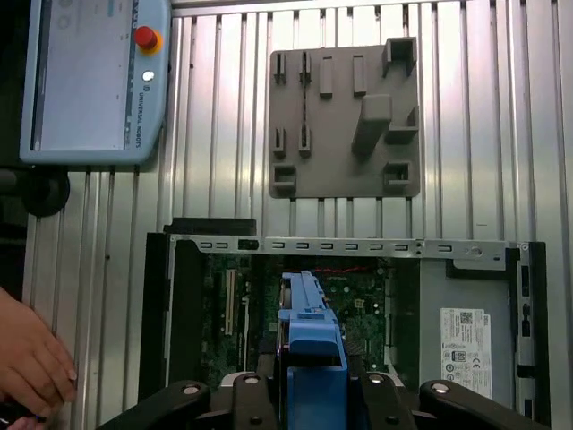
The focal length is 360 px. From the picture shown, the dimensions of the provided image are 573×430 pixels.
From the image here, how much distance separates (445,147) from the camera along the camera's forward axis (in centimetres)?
49.1

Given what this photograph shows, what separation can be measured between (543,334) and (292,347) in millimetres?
279

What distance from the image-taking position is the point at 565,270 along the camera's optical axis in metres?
0.456

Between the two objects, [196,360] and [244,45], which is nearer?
[196,360]

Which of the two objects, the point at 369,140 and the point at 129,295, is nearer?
the point at 369,140

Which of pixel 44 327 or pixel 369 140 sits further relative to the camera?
pixel 44 327

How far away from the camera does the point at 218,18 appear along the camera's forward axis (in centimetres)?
55.1

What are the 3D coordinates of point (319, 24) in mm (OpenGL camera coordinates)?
(51, 293, -527)

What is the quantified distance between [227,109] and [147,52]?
139mm

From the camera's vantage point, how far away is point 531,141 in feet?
1.571

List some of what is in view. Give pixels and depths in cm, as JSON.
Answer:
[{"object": "control pendant", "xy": [89, 81], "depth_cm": 53.1}, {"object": "disk", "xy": [309, 340], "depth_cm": 13.1}]

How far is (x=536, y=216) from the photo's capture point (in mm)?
466

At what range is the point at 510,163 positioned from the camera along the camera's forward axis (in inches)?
18.80

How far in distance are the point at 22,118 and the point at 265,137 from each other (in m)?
0.376

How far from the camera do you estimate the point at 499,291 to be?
1.044 feet

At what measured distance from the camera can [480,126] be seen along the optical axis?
487 mm

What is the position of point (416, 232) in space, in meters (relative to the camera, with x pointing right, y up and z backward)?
(0.180, -0.017, -0.482)

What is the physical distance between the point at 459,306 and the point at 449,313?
1.1 cm
